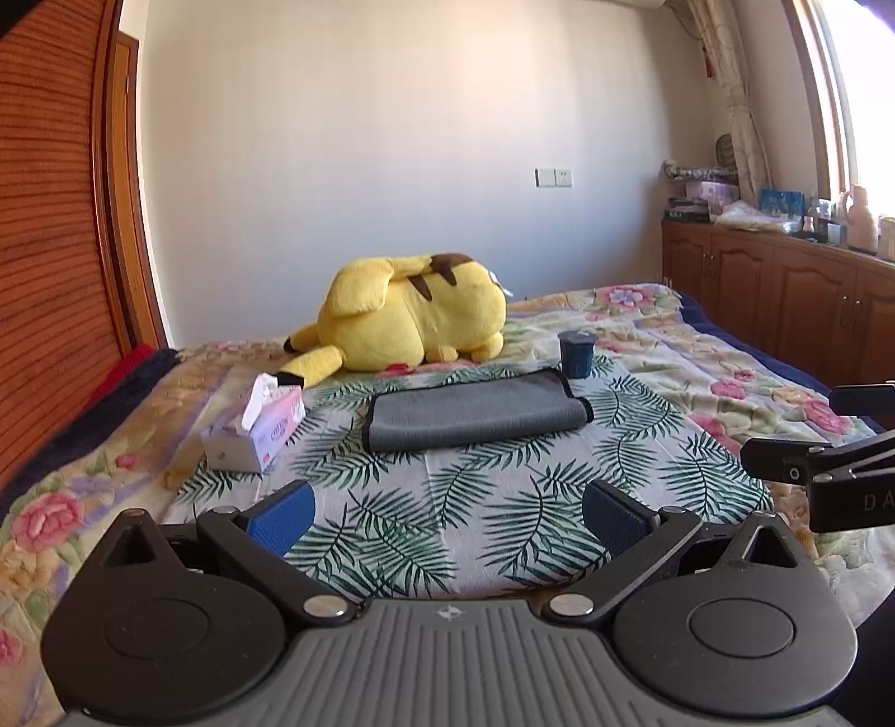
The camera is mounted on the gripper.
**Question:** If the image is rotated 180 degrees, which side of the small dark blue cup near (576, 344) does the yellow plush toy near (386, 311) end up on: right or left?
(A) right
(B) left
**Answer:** A

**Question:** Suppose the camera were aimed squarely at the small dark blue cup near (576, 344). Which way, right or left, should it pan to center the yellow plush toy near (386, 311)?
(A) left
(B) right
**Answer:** A

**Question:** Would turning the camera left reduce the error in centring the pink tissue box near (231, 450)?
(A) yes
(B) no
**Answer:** A

